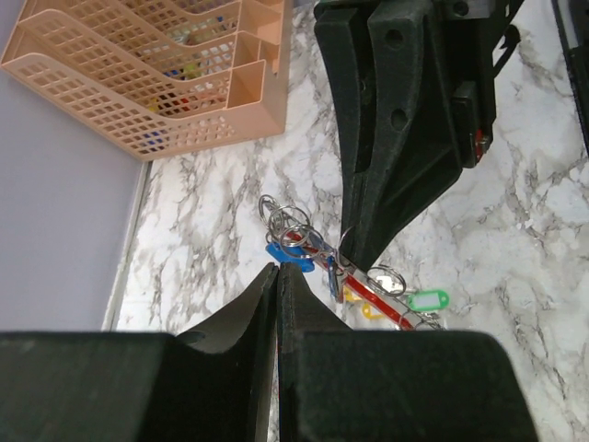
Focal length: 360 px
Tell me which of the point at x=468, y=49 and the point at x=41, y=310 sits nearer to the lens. The point at x=468, y=49.
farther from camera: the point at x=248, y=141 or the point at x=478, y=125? The point at x=248, y=141.
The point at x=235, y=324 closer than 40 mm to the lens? No.
